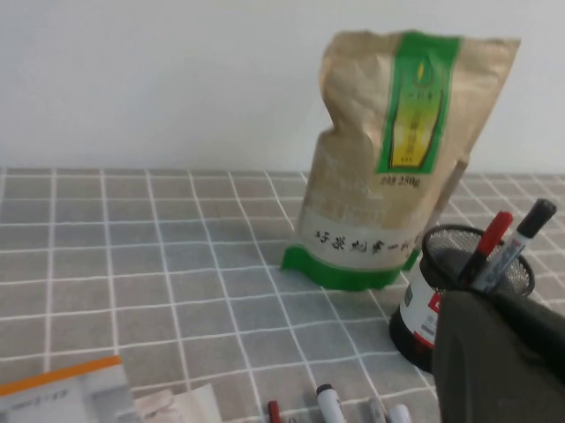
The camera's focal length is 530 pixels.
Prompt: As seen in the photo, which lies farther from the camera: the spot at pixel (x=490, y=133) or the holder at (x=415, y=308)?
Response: the spot at pixel (x=490, y=133)

